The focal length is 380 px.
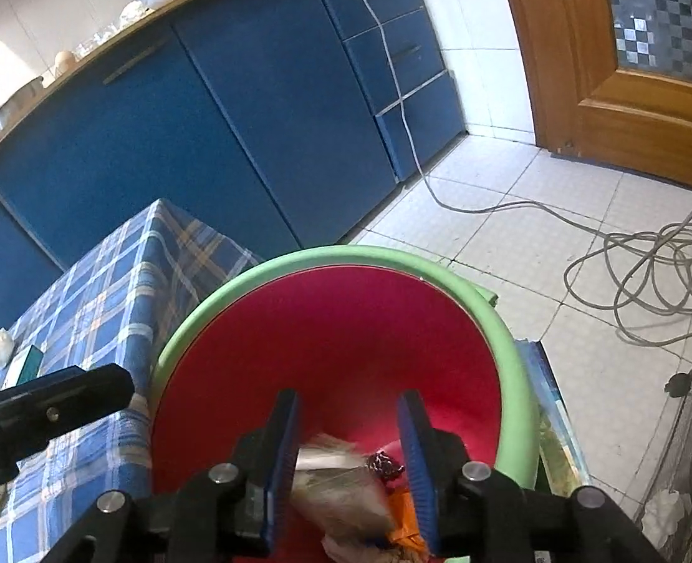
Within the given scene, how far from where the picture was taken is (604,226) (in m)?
0.79

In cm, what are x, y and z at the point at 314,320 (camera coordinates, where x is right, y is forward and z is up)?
(-2.3, 28.1, -2.9)

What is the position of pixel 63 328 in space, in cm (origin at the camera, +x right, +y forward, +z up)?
(-29.0, 31.2, -4.4)

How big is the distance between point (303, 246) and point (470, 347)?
83.2 cm

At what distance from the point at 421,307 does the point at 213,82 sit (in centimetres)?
71.2

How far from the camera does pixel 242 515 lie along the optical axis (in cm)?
6.5

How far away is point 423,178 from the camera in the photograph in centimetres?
118.5

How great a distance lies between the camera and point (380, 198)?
1.13 metres

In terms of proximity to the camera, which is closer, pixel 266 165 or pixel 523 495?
pixel 523 495

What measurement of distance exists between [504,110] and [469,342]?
119.4 cm

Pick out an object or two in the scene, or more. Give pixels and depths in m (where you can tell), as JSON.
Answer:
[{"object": "orange glove", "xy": [406, 520]}, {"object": "green box", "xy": [334, 489], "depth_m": 0.260}]

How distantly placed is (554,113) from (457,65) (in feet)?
1.23

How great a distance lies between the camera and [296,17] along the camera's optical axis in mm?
744

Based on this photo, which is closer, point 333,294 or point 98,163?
point 333,294

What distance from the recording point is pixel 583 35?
0.68 metres

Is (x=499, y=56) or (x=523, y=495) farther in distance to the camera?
(x=499, y=56)

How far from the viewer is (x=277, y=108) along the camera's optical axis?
31.97 inches

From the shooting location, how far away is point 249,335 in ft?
0.91
